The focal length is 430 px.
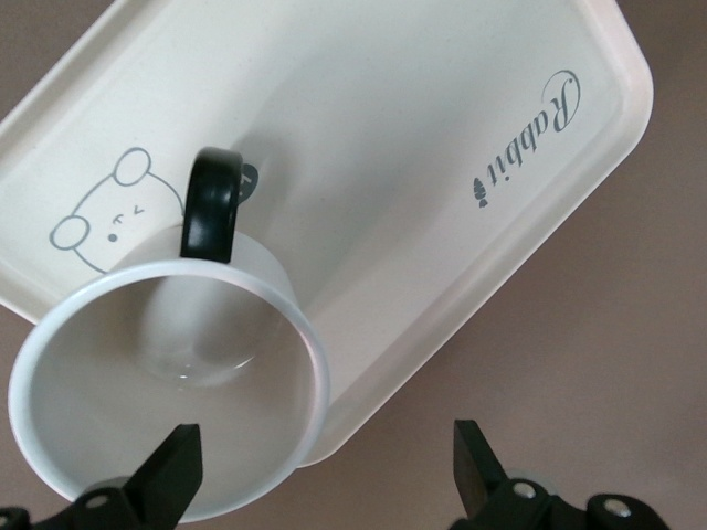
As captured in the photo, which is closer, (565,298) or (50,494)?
(50,494)

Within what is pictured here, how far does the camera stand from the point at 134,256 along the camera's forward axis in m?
0.162

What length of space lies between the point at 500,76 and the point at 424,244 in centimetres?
9.6

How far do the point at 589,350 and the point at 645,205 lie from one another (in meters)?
0.102

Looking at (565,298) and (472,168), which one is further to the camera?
(565,298)

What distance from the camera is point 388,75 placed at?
0.685 ft

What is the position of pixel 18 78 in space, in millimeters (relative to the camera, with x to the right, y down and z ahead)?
(-139, -78, 175)

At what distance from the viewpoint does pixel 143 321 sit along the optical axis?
8.27 inches

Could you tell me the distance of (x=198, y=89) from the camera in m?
0.190

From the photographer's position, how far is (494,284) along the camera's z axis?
246 mm

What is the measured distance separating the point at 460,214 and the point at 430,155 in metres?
0.038

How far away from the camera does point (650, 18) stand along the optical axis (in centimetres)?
23.5

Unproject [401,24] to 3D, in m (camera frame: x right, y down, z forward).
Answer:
(0.021, -0.117, 0.204)

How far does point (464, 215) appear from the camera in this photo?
0.239 m

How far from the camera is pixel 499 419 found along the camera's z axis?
0.289 metres

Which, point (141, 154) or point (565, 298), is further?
point (565, 298)

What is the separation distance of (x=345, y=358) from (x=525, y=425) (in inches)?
5.76
